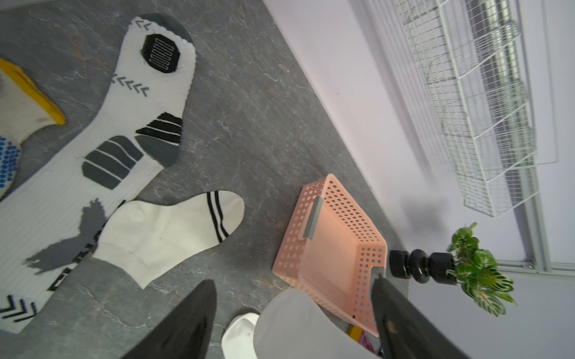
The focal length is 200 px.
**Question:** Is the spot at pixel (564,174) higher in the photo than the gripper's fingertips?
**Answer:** Yes

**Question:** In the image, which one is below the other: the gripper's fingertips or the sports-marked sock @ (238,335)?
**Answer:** The sports-marked sock @ (238,335)

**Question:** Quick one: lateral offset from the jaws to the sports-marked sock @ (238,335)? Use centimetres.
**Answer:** 7.9 centimetres to the left

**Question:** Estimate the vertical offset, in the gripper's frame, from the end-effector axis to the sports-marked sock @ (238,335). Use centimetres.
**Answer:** 25.6 centimetres down

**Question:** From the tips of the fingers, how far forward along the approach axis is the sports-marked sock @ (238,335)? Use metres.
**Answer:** Approximately 0.111 metres

